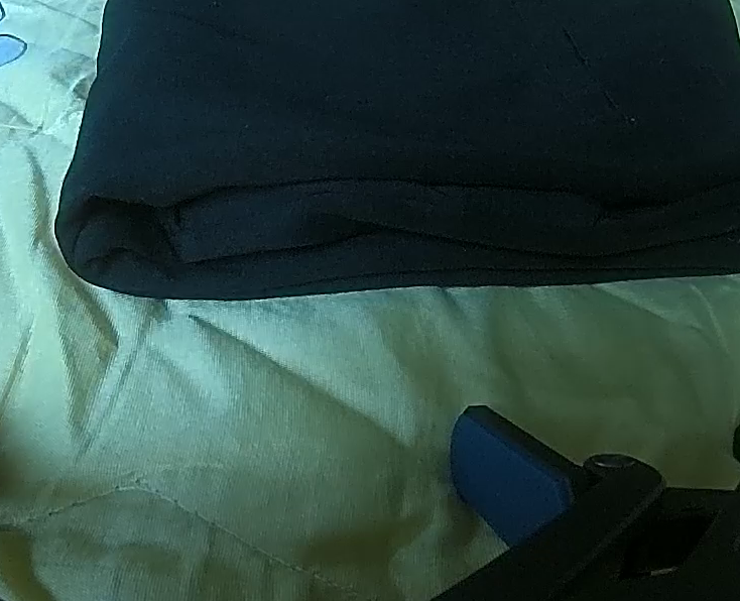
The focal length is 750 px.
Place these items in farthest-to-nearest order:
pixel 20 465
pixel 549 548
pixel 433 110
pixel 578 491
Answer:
pixel 433 110
pixel 20 465
pixel 578 491
pixel 549 548

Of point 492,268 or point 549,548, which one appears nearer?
point 549,548

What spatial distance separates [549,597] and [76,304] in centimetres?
13.1

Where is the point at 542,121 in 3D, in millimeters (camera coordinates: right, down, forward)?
(53, -52, 217)

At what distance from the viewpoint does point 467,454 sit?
0.461ft

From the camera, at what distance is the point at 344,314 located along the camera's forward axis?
0.577 feet

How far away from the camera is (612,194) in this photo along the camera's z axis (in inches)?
7.52

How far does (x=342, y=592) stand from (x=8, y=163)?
15.7 centimetres

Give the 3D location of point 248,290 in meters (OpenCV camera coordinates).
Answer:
(-0.028, -0.002, 0.172)

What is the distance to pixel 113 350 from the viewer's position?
157mm

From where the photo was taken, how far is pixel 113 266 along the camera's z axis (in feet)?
0.543

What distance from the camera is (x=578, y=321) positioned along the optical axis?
187 mm

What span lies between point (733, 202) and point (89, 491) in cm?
19.3

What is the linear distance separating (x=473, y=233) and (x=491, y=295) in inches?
0.75

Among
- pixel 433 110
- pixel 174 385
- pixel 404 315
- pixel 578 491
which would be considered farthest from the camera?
pixel 433 110

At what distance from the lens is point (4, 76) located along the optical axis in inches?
9.36

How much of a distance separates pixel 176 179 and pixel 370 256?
48mm

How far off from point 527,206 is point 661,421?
6.1cm

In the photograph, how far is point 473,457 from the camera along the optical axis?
5.41 inches

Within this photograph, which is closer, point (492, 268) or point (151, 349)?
point (151, 349)

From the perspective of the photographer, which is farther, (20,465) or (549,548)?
(20,465)

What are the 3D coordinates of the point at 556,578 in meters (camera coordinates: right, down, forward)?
(0.021, 0.030, 0.076)

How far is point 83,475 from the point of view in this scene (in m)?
0.134
